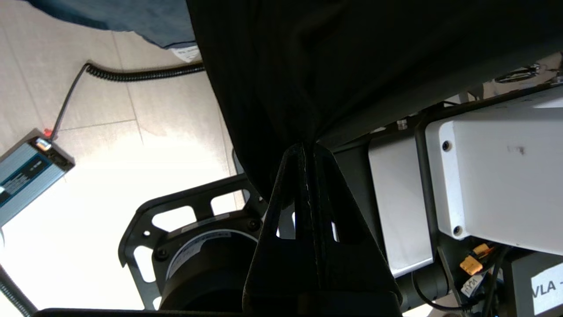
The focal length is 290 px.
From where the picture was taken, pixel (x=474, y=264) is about 0.281 m away.
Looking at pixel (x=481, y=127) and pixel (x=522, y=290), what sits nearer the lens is pixel (x=481, y=127).
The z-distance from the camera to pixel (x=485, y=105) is 0.281 m.
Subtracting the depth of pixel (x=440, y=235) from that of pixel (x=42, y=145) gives 0.364 m.
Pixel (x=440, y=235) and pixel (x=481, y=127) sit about 0.117 m from each other.
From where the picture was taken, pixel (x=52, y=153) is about 0.668 m away.
